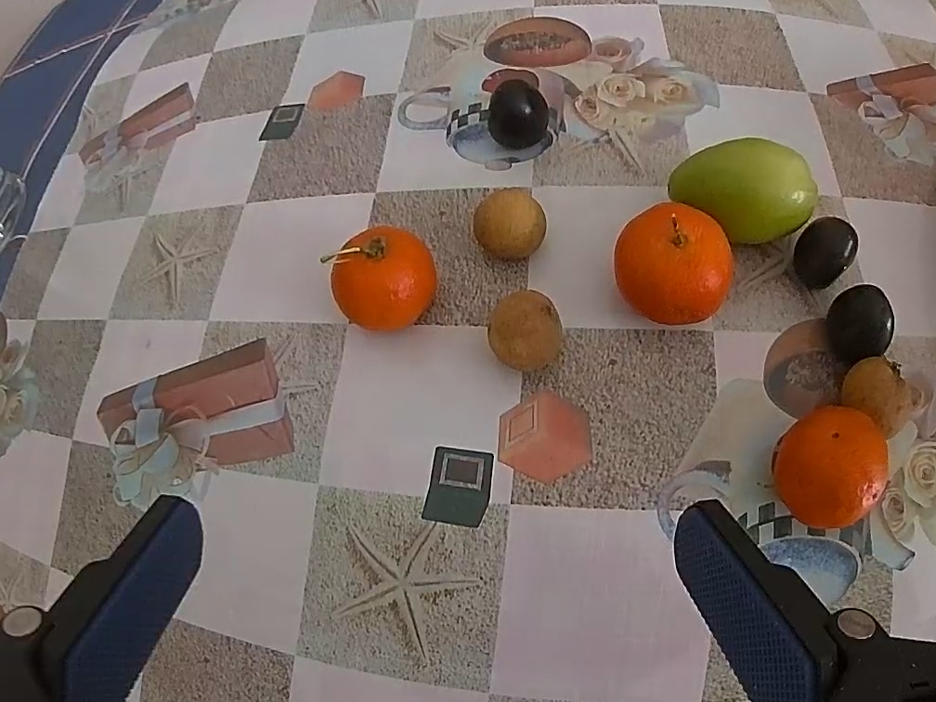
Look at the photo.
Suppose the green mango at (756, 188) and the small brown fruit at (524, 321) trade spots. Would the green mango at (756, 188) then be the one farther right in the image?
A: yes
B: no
B
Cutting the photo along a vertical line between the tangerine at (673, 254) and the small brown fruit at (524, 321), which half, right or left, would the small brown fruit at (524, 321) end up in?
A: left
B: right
A
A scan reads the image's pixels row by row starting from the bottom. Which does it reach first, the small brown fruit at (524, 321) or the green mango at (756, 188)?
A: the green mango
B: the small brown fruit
B
